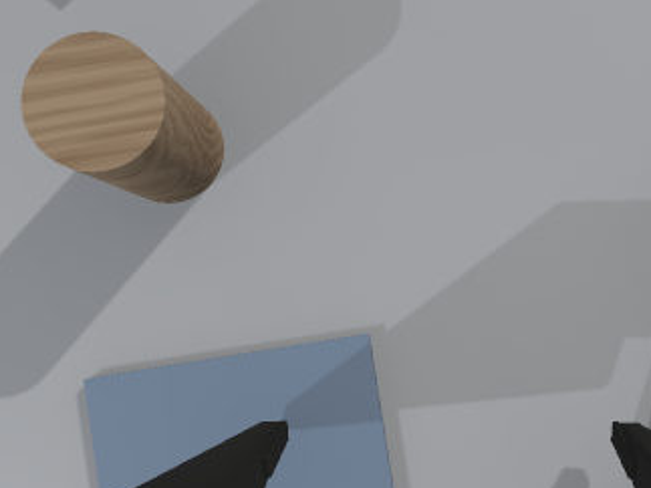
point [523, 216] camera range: 15.4 centimetres
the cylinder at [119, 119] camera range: 13.1 centimetres
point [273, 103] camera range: 16.5 centimetres
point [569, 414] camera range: 14.8 centimetres
